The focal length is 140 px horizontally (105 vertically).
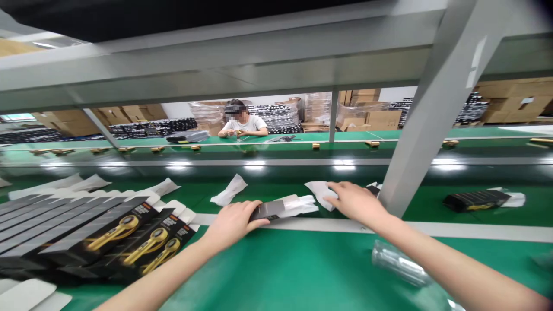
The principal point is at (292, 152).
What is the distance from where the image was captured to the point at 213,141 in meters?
1.391

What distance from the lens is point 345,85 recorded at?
2.598 ft

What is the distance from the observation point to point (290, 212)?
1.074 feet

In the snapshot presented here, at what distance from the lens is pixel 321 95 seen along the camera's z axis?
4.705 meters

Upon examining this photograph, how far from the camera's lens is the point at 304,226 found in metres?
0.326

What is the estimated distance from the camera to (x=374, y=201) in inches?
9.89

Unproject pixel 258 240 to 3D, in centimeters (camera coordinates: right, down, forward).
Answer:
(-7.8, 26.9, 31.4)

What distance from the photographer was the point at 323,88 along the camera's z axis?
0.894m

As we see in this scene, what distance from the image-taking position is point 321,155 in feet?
4.088

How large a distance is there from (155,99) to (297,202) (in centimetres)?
133.9

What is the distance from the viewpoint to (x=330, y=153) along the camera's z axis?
1.186 meters

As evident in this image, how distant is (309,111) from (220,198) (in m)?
4.893

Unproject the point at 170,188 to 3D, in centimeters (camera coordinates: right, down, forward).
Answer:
(-47.8, 18.3, 53.5)

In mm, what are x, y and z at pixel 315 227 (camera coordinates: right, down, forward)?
(55, 237, 326)

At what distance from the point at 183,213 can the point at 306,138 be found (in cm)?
100.2
